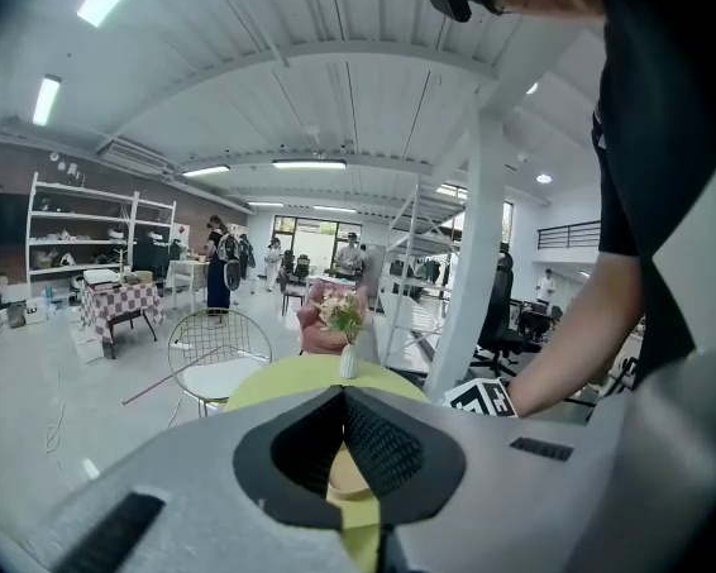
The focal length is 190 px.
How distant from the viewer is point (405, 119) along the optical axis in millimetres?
1855

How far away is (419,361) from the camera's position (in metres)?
2.065

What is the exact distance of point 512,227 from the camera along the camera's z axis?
21.632 feet

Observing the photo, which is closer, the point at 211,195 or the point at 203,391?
the point at 203,391

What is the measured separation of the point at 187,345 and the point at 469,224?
3020mm

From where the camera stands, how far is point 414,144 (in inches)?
92.13

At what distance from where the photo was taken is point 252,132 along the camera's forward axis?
2176mm

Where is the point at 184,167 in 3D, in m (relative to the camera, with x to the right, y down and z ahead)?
(-3.730, -2.679, 2.804)

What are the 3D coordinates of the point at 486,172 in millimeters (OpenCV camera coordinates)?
(1061, -926, 1293)

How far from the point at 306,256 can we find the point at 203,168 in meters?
2.905

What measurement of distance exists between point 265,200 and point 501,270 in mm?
5114

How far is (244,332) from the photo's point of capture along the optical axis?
234.3 centimetres

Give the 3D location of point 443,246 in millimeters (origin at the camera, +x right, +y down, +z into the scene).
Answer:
(892, -422, 1909)

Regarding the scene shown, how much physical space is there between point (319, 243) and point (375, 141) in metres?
2.651

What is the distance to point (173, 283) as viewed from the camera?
7.334 ft

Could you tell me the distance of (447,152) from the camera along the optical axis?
2.140m

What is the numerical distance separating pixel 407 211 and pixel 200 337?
3.127 metres

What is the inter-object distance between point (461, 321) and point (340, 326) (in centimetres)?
124.7

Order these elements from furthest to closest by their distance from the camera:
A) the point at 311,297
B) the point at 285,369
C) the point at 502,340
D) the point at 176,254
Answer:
the point at 176,254
the point at 311,297
the point at 502,340
the point at 285,369

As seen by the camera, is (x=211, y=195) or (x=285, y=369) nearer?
(x=285, y=369)

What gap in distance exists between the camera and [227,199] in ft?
13.718

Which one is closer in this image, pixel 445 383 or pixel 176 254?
pixel 445 383

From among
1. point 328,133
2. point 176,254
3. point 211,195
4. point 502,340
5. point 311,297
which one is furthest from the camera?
point 211,195
